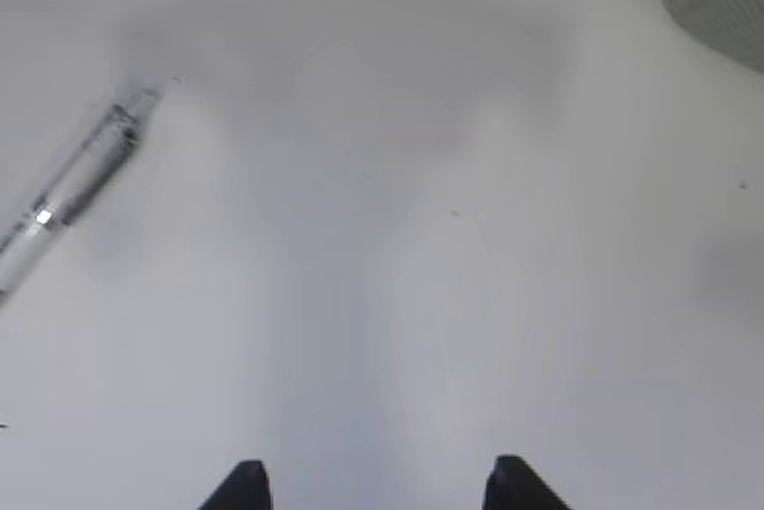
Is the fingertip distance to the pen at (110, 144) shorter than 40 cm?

yes

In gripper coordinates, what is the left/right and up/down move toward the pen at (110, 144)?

left by 9.6 cm; up by 2.2 cm

